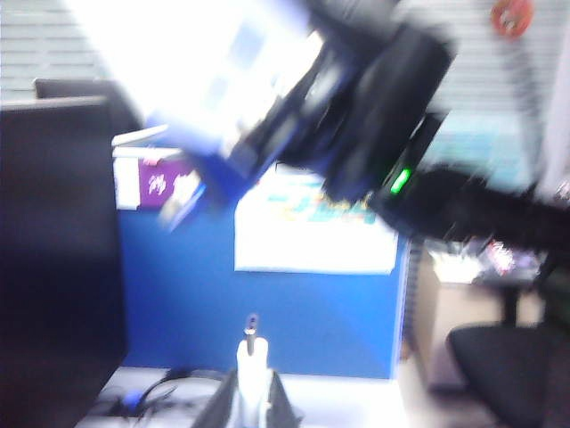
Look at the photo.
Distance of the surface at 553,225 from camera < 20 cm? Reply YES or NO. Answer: NO
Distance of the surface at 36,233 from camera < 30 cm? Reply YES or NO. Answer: NO
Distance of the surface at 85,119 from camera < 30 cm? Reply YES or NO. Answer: NO
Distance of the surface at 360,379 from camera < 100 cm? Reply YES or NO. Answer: YES
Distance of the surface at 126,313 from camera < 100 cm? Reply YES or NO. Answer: YES
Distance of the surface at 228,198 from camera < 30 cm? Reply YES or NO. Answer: YES
